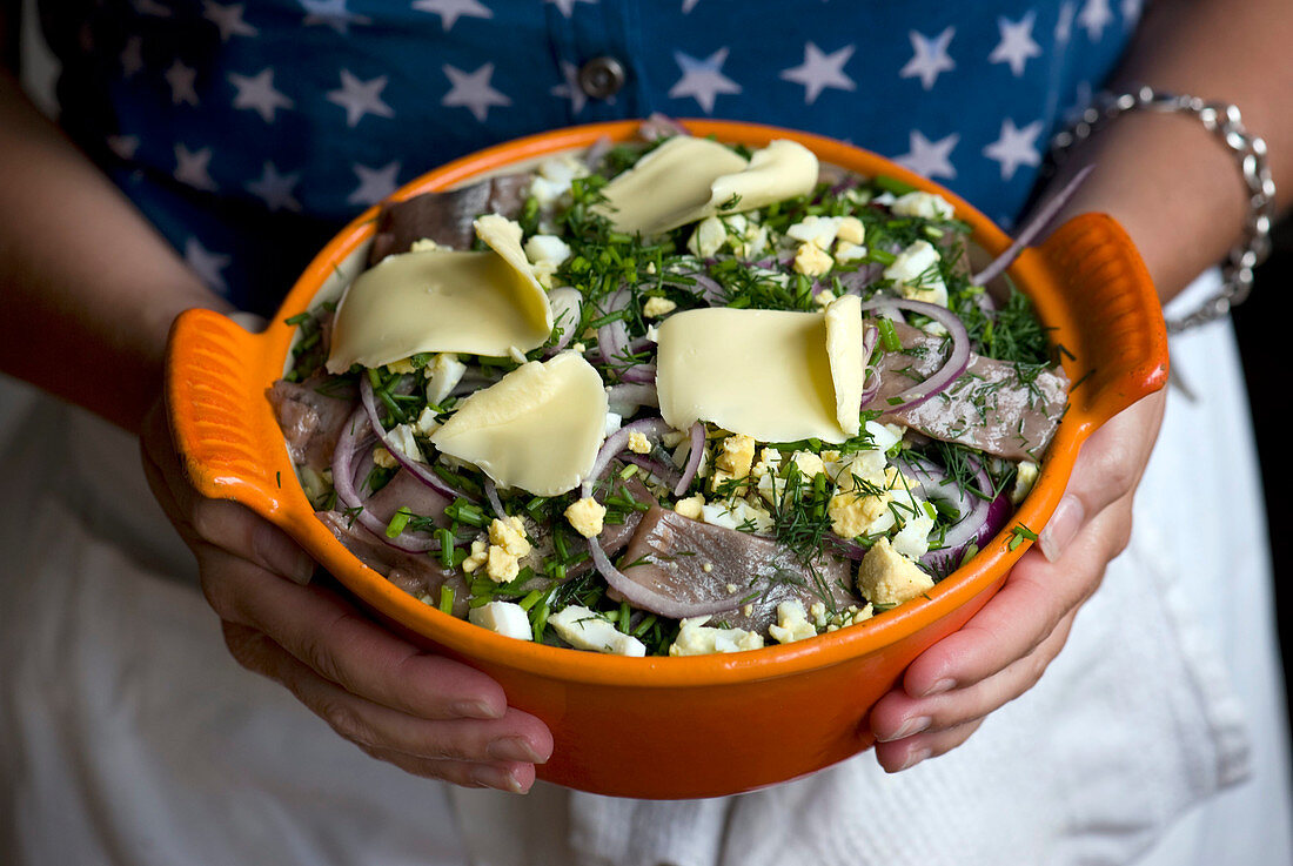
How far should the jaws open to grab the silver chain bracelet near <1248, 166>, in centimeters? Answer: 7.7
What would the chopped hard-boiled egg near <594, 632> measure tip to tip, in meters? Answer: 0.026
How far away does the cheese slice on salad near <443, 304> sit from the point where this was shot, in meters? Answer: 0.420
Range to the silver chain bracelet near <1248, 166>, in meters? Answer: 0.550
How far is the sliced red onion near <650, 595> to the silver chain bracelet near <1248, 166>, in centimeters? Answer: 31.0
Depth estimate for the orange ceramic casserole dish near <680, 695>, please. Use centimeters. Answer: 36.8
